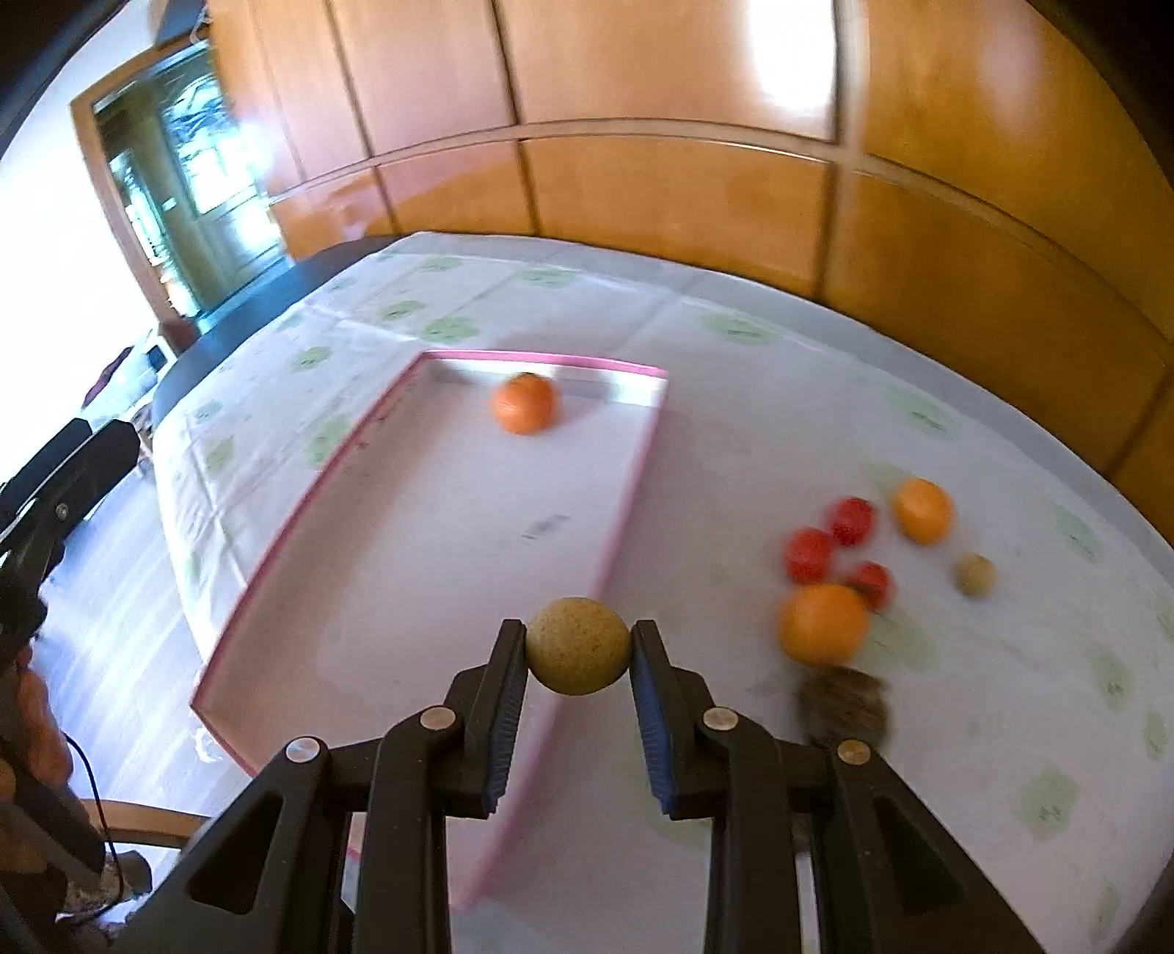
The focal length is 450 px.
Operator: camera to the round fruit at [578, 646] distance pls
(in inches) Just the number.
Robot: 4.2
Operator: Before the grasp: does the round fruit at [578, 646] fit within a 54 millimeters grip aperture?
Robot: Yes
